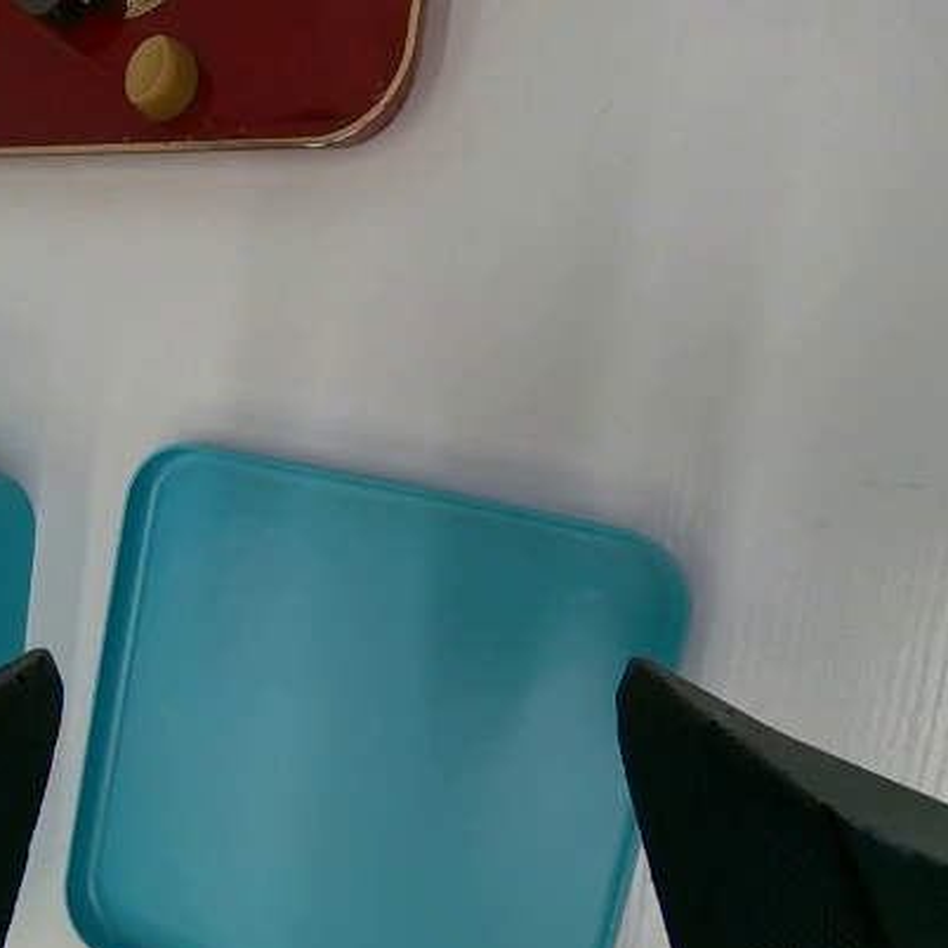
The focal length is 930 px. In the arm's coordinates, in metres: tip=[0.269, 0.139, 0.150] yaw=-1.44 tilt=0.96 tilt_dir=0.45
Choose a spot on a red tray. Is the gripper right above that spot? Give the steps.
Red tray: at (298, 71)
Going straight down, the gripper lands at: (530, 636)
Offset right in the image ≈ -0.073 m
Offset up in the image ≈ 0.179 m
Image right, in the arm's axes = (cos(yaw), sin(yaw)) = (cos(-1.44), sin(-1.44)) = (0.130, -0.991)
Image up, in the arm's axes = (-sin(yaw), cos(yaw)) = (0.991, 0.130)
Move = offset right · image right + offset up · image up = -0.073 · (0.130, -0.991) + 0.179 · (0.991, 0.130) = (0.168, 0.096) m
Goal = tip + move = (0.269, 0.139) + (0.168, 0.096) = (0.437, 0.235) m
Distance to move = √(0.168² + 0.096²) = 0.193 m
Lined up (within 0.02 m)? 0.193 ≥ 0.02, so no
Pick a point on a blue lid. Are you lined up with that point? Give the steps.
Blue lid: at (357, 835)
Going straight down, the gripper lands at: (530, 636)
Offset right in the image ≈ -0.056 m
Offset up in the image ≈ -0.066 m
Image right, in the arm's axes = (cos(yaw), sin(yaw)) = (cos(-1.44), sin(-1.44)) = (0.130, -0.991)
Image up, in the arm's axes = (-sin(yaw), cos(yaw)) = (0.991, 0.130)
Move = offset right · image right + offset up · image up = -0.056 · (0.130, -0.991) + (-0.066) · (0.991, 0.130) = (-0.073, 0.047) m
Goal = tip + move = (0.269, 0.139) + (-0.073, 0.047) = (0.196, 0.186) m
Distance to move = √((-0.073)² + 0.047²) = 0.087 m
Lined up (within 0.02 m)? 0.087 ≥ 0.02, so no
